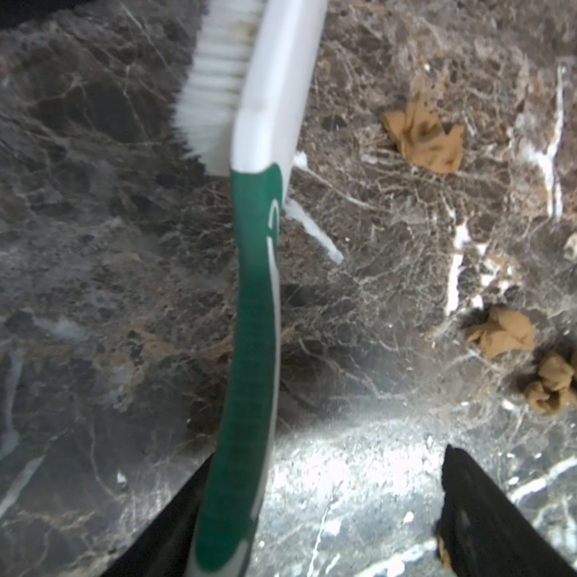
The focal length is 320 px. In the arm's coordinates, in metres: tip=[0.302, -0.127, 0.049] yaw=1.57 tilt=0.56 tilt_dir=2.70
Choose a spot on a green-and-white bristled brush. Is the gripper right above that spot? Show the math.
Green-and-white bristled brush: pixel (246, 153)
Spot straight below the gripper: (311, 418)
Gap right in the picture ≈ -0.025 m
Gap up in the picture ≈ 0.084 m
Picture right, in the arm's axes = (cos(yaw), sin(yaw)) = (cos(1.57), sin(1.57)) = (0.001, 1.000)
Picture up, in the arm's axes = (-sin(yaw), cos(yaw)) = (-1.000, 0.001)
Move = gap right × picture right + gap up × picture up = -0.025 × (0.001, 1.000) + 0.084 × (-1.000, 0.001) = (-0.084, -0.025) m
Goal = tip + move = (0.302, -0.127) + (-0.084, -0.025) = (0.218, -0.152) m
Length of the move = √((-0.084)² + (-0.025)²) = 0.088 m
Lined up (within 0.02 m)? 0.088 ≥ 0.02, so no
